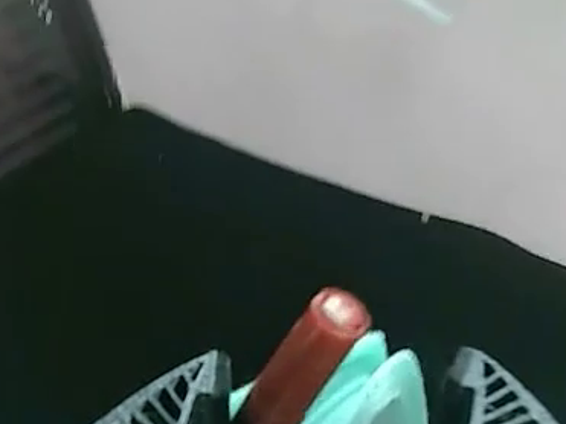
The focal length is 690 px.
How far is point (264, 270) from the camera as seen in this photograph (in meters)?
0.496

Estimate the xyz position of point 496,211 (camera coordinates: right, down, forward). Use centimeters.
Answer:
(14.0, 0.0, 45.7)

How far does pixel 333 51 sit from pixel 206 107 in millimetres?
168

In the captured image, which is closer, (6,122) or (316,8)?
(316,8)

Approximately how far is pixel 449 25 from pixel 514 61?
0.041 m

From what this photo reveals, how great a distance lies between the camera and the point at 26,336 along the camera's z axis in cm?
48.5

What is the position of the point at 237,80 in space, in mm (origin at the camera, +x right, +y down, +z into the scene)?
(-36, -103, 546)

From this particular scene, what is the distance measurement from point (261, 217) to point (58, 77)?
24.9cm

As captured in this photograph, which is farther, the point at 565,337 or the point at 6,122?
the point at 6,122

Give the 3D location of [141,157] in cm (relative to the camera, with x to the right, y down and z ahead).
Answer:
(-12.8, -4.9, 62.6)

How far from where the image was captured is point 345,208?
1.734 ft

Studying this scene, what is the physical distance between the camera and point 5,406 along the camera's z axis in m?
0.440

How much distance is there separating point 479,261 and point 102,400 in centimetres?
26.5

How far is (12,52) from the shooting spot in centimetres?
59.6

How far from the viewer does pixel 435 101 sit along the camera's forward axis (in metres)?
0.431

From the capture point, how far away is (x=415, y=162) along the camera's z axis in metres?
0.477

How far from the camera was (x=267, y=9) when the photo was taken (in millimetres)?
474

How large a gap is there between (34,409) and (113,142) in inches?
11.40

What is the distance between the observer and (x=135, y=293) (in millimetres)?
500

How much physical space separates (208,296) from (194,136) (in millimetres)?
199
